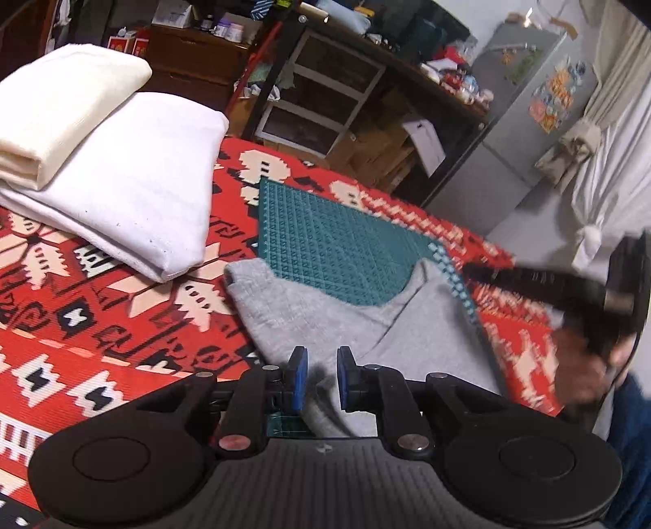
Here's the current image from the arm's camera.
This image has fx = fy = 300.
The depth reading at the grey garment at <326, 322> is 0.218 m.
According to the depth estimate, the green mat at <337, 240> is 0.333 m from the camera.
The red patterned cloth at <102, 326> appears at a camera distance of 0.155 m.
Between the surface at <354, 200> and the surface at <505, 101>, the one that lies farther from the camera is the surface at <505, 101>.
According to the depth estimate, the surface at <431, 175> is 1.442 m from the camera.
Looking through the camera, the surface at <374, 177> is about 1.446 m away.
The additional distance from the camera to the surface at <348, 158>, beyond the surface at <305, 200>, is 1.119 m.
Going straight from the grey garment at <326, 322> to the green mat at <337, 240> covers 0.138 m.
